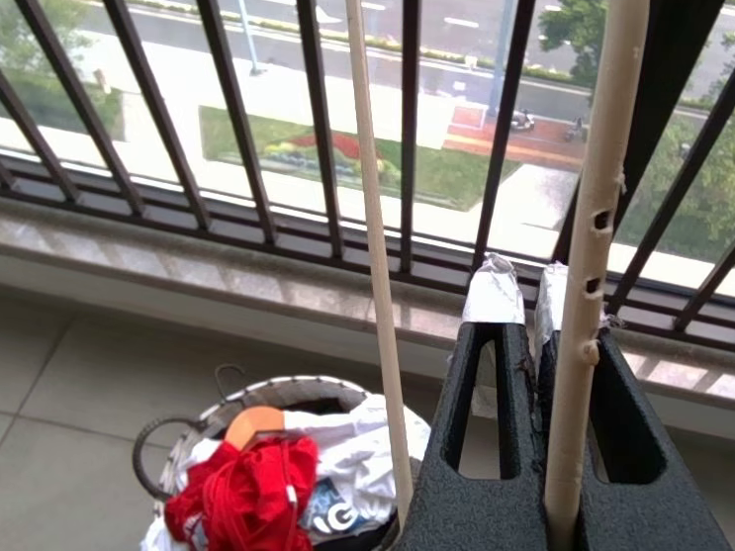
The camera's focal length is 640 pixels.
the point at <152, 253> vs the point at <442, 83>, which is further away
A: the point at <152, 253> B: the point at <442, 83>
A
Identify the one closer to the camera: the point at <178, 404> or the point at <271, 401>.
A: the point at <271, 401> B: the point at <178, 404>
A
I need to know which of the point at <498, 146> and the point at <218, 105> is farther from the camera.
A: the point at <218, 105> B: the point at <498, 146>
A
